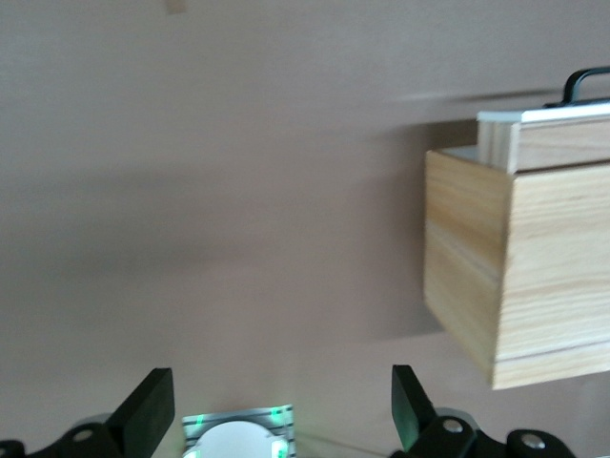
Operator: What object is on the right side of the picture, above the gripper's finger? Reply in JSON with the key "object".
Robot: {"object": "wooden box"}
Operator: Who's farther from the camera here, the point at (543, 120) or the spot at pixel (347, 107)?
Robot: spot at pixel (347, 107)
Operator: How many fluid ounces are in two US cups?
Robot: 16 fluid ounces
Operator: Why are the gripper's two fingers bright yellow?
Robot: The gripper's fingers are not yellow; they are black.
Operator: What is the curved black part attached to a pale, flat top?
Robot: A handle
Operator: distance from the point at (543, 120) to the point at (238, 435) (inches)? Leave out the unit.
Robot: 25.6
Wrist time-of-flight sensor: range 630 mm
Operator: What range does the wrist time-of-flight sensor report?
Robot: 630 mm
